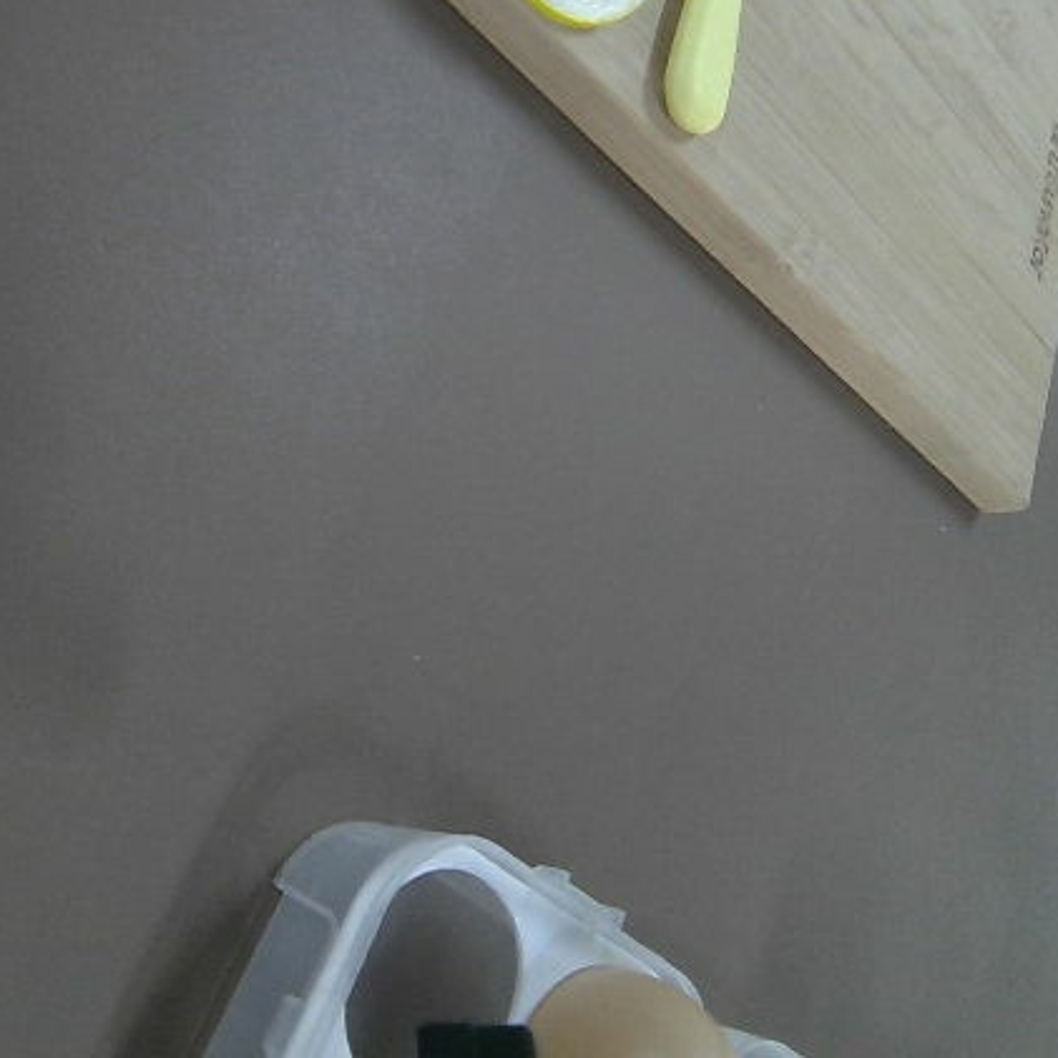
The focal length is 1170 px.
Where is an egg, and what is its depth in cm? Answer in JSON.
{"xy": [606, 1008], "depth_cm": 22.7}
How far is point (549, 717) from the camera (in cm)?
28.7
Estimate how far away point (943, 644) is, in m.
0.395
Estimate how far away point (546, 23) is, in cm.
28.6
